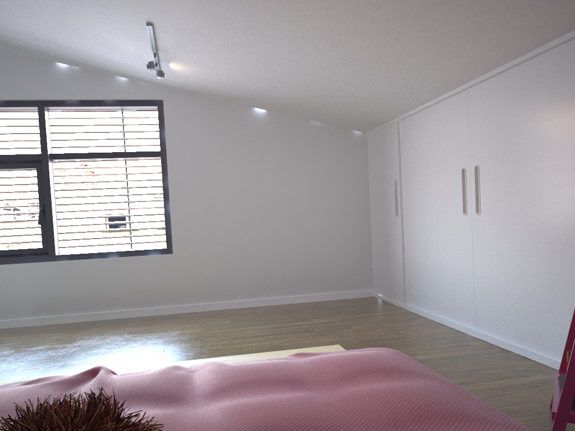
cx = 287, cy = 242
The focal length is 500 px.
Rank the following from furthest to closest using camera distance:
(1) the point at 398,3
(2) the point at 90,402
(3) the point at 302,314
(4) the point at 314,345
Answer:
(3) the point at 302,314 > (4) the point at 314,345 > (1) the point at 398,3 > (2) the point at 90,402

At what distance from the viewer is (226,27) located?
125 inches

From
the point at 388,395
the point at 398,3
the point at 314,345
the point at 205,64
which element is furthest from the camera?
the point at 205,64

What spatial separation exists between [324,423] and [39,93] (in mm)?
4677

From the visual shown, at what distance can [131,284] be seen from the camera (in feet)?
16.0

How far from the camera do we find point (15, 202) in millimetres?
4813

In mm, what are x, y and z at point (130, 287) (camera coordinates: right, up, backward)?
(-1544, -441, -4891)

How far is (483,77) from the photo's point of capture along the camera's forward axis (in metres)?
3.21

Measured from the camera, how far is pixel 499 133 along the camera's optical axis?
10.3 ft

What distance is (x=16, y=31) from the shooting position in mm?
3982

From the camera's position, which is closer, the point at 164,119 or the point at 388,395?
the point at 388,395

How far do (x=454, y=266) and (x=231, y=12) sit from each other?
2.37m

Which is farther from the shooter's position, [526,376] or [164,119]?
[164,119]

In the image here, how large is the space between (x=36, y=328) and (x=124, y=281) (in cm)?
88

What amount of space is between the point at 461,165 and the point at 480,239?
57cm

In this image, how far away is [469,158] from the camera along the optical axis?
3.48m

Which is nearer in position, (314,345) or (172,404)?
(172,404)

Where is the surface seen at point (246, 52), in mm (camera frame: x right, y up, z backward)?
(-291, 1359, -3548)

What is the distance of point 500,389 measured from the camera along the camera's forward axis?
248 cm

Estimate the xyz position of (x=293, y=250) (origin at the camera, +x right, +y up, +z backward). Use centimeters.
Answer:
(7, -8, -520)

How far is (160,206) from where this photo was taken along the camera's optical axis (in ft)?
16.7

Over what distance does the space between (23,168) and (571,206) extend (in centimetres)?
460

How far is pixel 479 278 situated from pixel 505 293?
0.97 feet
